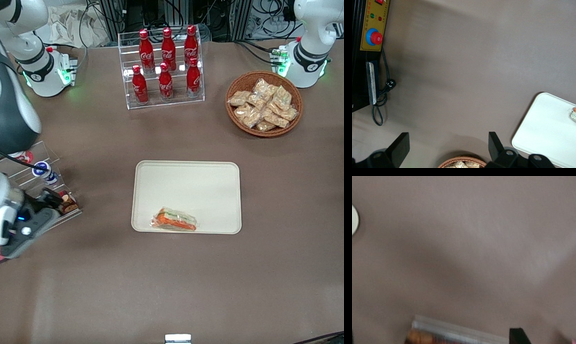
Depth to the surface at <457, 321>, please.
~494 millimeters

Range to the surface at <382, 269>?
~480 millimeters

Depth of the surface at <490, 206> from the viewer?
~474 millimeters

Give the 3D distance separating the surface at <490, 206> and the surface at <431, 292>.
~188 millimeters

